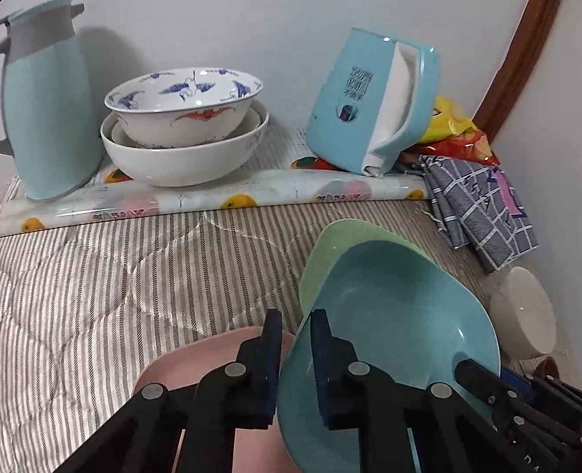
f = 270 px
measured depth of the striped quilted cover located at 93,290:
194 mm
nearest to cam (the blue kettle located at 368,106|the blue plate located at 400,321):
the blue plate
the point at 115,82 z-depth:
282 mm
the point at 445,78 distance from lens:
436 mm
